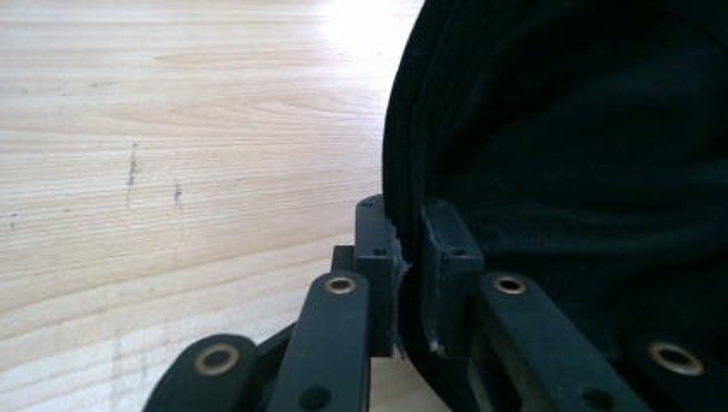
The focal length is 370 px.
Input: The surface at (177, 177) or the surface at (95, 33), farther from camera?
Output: The surface at (95, 33), it's more distant.
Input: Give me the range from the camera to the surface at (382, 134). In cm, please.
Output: 22.5 centimetres, roughly.
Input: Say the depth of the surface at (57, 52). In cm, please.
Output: The surface at (57, 52) sits about 22.6 centimetres away.
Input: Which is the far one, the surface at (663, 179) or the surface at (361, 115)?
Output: The surface at (361, 115) is further.
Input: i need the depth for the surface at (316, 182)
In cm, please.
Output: Approximately 19.4 centimetres.
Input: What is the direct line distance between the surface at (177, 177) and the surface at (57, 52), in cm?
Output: Somewhere around 13.2 centimetres.
